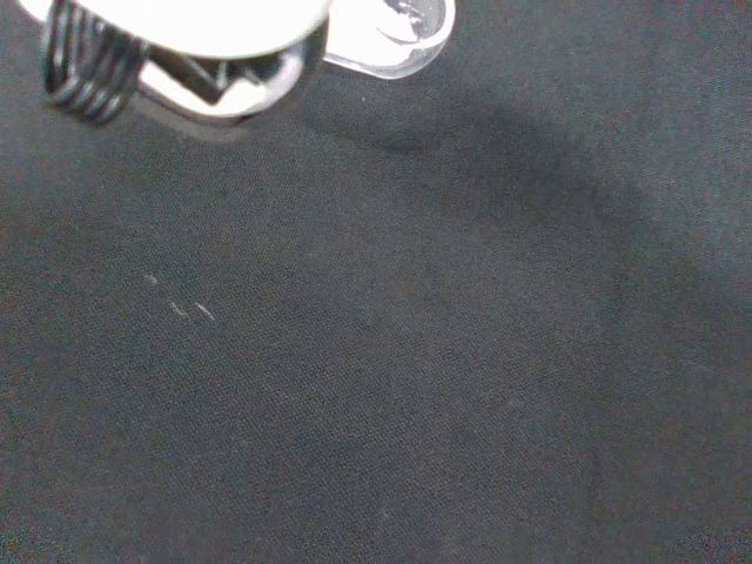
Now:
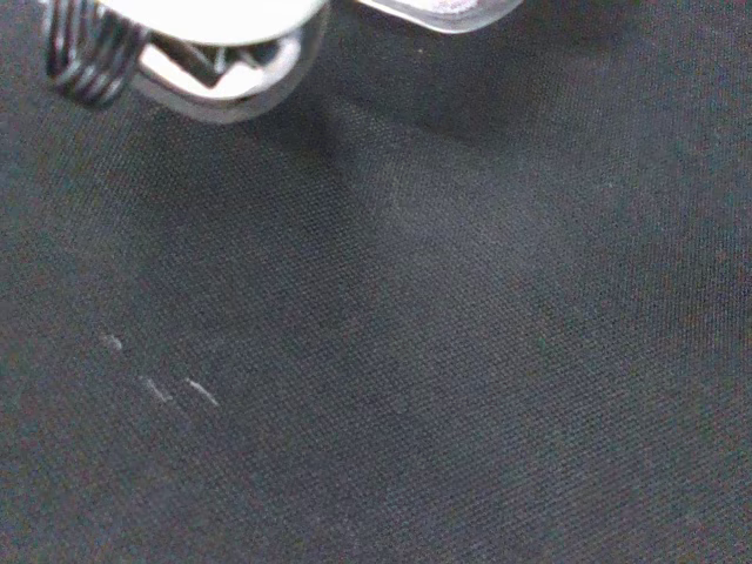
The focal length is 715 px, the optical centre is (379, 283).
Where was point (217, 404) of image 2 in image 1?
[214, 319]
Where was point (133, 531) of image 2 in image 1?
[158, 390]
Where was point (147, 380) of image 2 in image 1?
[171, 302]
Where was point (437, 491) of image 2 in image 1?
[349, 380]
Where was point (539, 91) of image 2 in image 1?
[447, 128]
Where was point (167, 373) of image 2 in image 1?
[183, 299]
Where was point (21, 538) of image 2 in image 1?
[91, 389]
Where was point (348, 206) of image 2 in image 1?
[307, 200]
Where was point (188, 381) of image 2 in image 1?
[196, 304]
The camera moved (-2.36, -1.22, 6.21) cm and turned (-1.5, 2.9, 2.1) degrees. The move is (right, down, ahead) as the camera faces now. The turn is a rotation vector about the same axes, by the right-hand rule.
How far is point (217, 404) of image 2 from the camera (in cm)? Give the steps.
Match in image 1: (214, 319)
Lens distortion: small
With the camera's turn undone = (214, 319) rotated by (1.5, -2.9, -2.1) degrees = (177, 307)
Shift in y = 307 − 404 = -97 px
Pixels from centre = 307 − 283 = 24 px
Depth = (focal length × move down − pixels from centre × move ahead) / shift = (715 × (-1.22) − 24 × 6.21) / (-97) = (-872.3 − 149.04) / (-97) = -1021.34 / (-97) = 10.5 cm
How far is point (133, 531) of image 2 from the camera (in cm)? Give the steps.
Match in image 1: (158, 390)
Lens distortion: small
With the camera's turn undone = (158, 390) rotated by (1.5, -2.9, -2.1) degrees = (122, 381)
Shift in y = 381 − 531 = -150 px
Pixels from centre = 381 − 283 = 98 px
Depth = (focal length × move down − pixels from centre × move ahead) / shift = (715 × (-1.22) − 98 × 6.21) / (-150) = (-872.3 − 608.58) / (-150) = -1480.88 / (-150) = 9.9 cm
